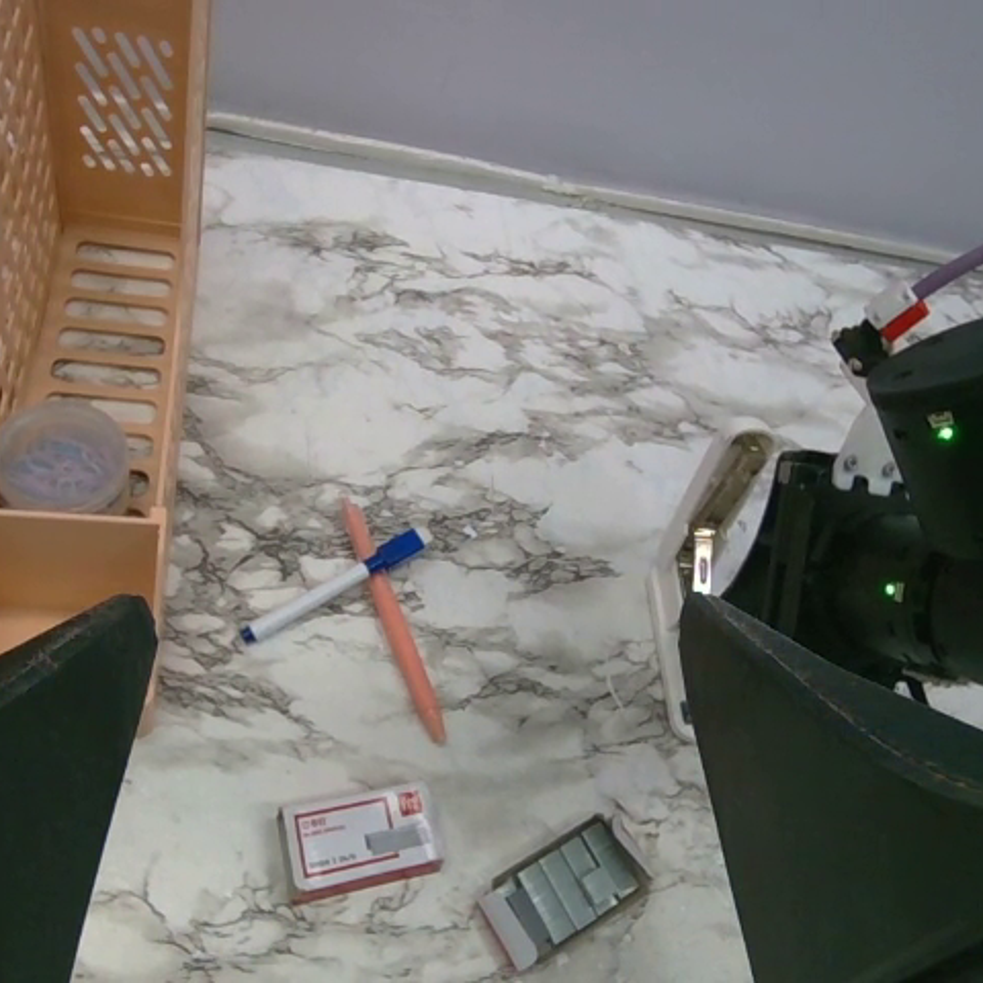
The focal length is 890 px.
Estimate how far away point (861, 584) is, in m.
0.34
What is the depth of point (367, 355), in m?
0.56
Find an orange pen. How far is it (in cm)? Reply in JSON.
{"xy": [392, 615], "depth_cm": 45.9}
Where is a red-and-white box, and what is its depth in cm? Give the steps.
Position in the image: (361, 838)
Endpoints: (288, 855), (435, 828)
Span in the image = sqrt((435 - 288)**2 + (855 - 828)**2) = 149 px
True span ~ 6.6 cm
Depth = focal length * true span / span in the image = 890 * 6.6 / 149 = 39.4 cm
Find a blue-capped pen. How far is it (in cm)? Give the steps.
Position in the image: (402, 547)
Endpoints: (243, 636), (427, 534)
Span in the image = sqrt((427 - 243)**2 + (636 - 534)**2) = 210 px
True span ~ 10.7 cm
Depth = focal length * true span / span in the image = 890 * 10.7 / 210 = 45.3 cm
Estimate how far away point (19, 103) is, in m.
0.41
